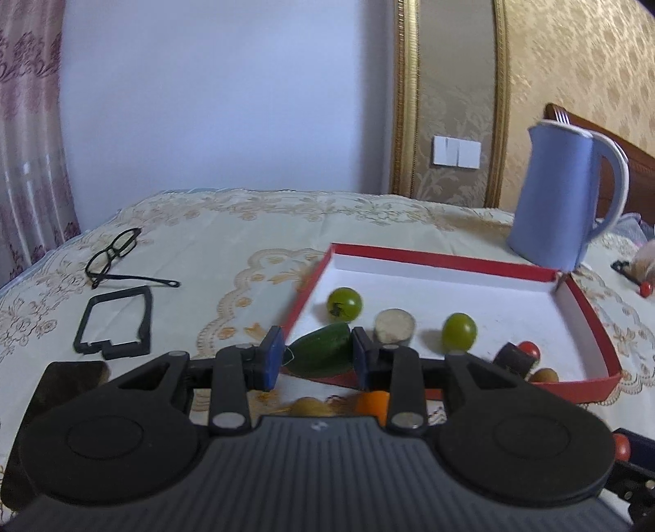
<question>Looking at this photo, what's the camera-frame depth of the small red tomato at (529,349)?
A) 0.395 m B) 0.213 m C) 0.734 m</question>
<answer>B</answer>
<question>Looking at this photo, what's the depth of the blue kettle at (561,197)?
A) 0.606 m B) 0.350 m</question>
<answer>B</answer>
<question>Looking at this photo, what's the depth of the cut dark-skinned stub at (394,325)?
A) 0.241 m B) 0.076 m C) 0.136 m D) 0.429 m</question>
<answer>A</answer>
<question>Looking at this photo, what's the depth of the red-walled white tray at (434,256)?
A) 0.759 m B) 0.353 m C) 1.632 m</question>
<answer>B</answer>
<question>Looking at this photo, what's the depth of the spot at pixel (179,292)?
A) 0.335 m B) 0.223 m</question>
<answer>A</answer>
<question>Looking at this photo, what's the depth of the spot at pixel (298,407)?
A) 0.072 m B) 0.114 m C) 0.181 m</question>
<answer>C</answer>
